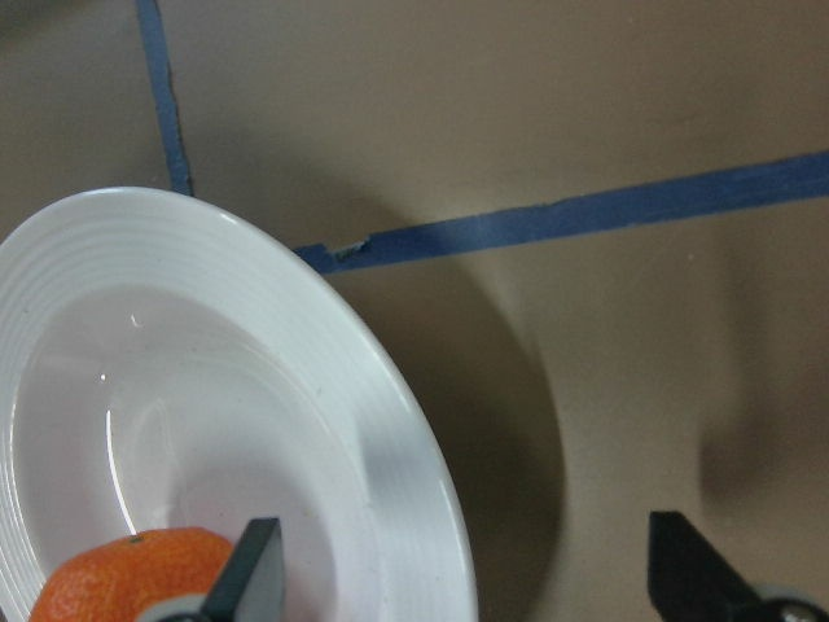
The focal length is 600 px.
During a right-to-left gripper sweep in the camera's view, is the orange seen at x=117, y=579 reached before or after the gripper's present spot? Answer: After.
To push the plate seen at x=191, y=381 aside, should the gripper travel along the left or right part of the frame? Answer: Left.
